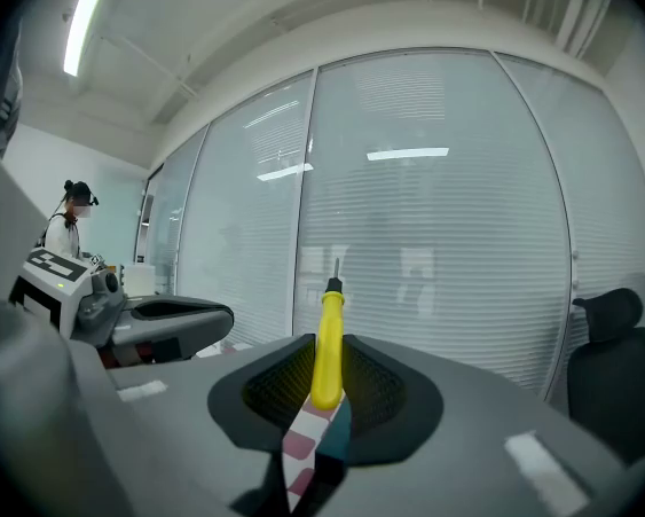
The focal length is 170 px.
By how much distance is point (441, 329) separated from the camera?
0.461 metres

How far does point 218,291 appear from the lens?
87.5cm

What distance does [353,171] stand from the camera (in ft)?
2.027

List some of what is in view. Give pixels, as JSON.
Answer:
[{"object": "person", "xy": [70, 230]}, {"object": "yellow-handled screwdriver", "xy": [330, 346]}]

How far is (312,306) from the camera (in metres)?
0.652

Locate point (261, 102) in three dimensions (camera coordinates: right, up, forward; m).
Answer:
(-0.428, 1.040, 0.902)

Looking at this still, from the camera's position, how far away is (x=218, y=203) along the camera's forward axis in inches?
36.82

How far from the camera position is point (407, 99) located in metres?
0.531

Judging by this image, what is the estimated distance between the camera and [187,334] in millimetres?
99

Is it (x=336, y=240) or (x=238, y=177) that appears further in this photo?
(x=238, y=177)

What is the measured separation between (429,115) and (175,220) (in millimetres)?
1760

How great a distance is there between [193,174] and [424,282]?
165.6 centimetres

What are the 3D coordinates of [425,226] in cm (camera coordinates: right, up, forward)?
(33.4, 10.4, 50.3)

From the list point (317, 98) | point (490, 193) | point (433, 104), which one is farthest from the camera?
point (317, 98)

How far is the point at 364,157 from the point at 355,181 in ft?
0.357

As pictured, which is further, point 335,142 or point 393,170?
point 335,142

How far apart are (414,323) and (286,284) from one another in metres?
0.492

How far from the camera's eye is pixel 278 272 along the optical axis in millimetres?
719
